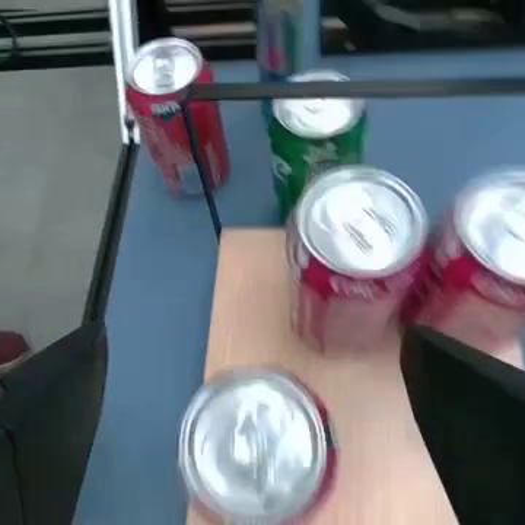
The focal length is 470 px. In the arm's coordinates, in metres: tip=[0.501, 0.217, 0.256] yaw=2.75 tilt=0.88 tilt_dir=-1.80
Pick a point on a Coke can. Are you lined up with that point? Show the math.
Coke can: at (257, 449)
Where the gripper would land if it went straight down: (283, 412)
Offset right in the picture ≈ -0.010 m
Offset up in the picture ≈ -0.013 m
Picture right, in the arm's axes = (cos(yaw), sin(yaw)) = (cos(2.75), sin(2.75)) = (-0.924, 0.382)
Picture up, in the arm's axes = (-sin(yaw), cos(yaw)) = (-0.382, -0.924)
Move = offset right * picture right + offset up * picture up = -0.010 * (-0.924, 0.382) + (-0.013) * (-0.382, -0.924) = (0.014, 0.008) m
Target = tip + move = (0.501, 0.217) + (0.014, 0.008) = (0.515, 0.225) m
Distance to move = sqrt(0.014^2 + 0.008^2) = 0.016 m
Lined up (within 0.02 m)? 0.016 < 0.02, so yes
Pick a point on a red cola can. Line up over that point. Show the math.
Red cola can: at (519, 247)
Where the gripper would land if it went straight down: (283, 412)
Offset right in the picture ≈ 0.100 m
Offset up in the picture ≈ 0.063 m
Picture right, in the arm's axes = (cos(yaw), sin(yaw)) = (cos(2.75), sin(2.75)) = (-0.924, 0.382)
Picture up, in the arm's axes = (-sin(yaw), cos(yaw)) = (-0.382, -0.924)
Move = offset right * picture right + offset up * picture up = 0.100 * (-0.924, 0.382) + 0.063 * (-0.382, -0.924) = (-0.116, -0.020) m
Target = tip + move = (0.501, 0.217) + (-0.116, -0.020) = (0.385, 0.197) m
Distance to move = sqrt((-0.116)^2 + (-0.020)^2) = 0.118 m
Lined up already (within 0.02 m)? 0.118 >= 0.02, so no
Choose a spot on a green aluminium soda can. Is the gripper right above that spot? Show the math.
Green aluminium soda can: at (318, 124)
Where the gripper would land if it went straight down: (283, 412)
Offset right in the picture ≈ 0.030 m
Offset up in the picture ≈ 0.176 m
Picture right, in the arm's axes = (cos(yaw), sin(yaw)) = (cos(2.75), sin(2.75)) = (-0.924, 0.382)
Picture up, in the arm's axes = (-sin(yaw), cos(yaw)) = (-0.382, -0.924)
Move = offset right * picture right + offset up * picture up = 0.030 * (-0.924, 0.382) + 0.176 * (-0.382, -0.924) = (-0.095, -0.151) m
Target = tip + move = (0.501, 0.217) + (-0.095, -0.151) = (0.406, 0.066) m
Distance to move = sqrt((-0.095)^2 + (-0.151)^2) = 0.178 m
Lined up (within 0.02 m)? 0.178 >= 0.02, so no
